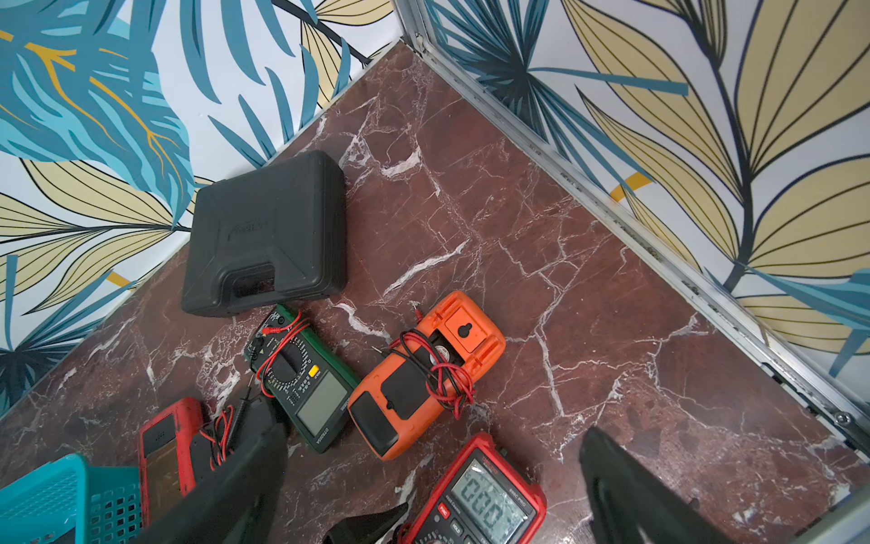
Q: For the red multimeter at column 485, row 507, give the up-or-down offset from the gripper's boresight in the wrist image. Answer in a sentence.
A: Moving 8.1 inches down aligns it.
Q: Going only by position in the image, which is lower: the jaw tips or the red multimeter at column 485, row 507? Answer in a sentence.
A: In the image, the red multimeter at column 485, row 507 appears lower than the jaw tips.
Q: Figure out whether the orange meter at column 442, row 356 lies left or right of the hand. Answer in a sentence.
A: It's right for the orange meter.
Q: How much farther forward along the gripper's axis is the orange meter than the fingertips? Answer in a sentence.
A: The orange meter is 7.1 inches ahead.
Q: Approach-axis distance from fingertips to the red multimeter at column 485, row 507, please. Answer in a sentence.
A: That'd be 3.5 inches.
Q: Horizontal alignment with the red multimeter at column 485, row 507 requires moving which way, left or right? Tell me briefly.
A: Right!
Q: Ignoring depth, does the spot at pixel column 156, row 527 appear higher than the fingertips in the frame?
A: No.
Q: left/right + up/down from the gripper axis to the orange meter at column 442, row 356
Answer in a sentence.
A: It's 0.5 inches right and 5.0 inches down in the gripper's frame.
